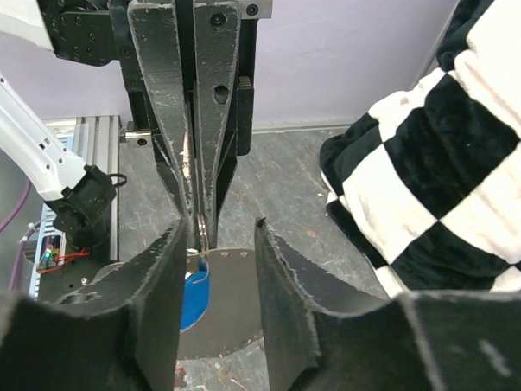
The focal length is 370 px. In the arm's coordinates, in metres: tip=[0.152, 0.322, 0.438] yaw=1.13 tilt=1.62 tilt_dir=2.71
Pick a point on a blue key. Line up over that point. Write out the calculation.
Blue key: pixel (195, 288)
Spot straight below the gripper: (215, 265)
Error right in the picture: about -0.008 m
Error up in the picture: about -0.008 m
Picture right, in the arm's axes = (cos(yaw), sin(yaw)) = (cos(1.13), sin(1.13)) = (0.427, 0.904)
Picture up, in the arm's axes = (-sin(yaw), cos(yaw)) = (-0.904, 0.427)
Move = error right * picture right + error up * picture up = -0.008 * (0.427, 0.904) + (-0.008) * (-0.904, 0.427) = (0.004, -0.011) m
Goal = tip + move = (0.152, 0.322) + (0.004, -0.011) = (0.156, 0.311) m
Length of the move = sqrt(0.004^2 + (-0.011)^2) = 0.012 m
Lined up before the move (within 0.02 m)? 0.012 < 0.02, so yes
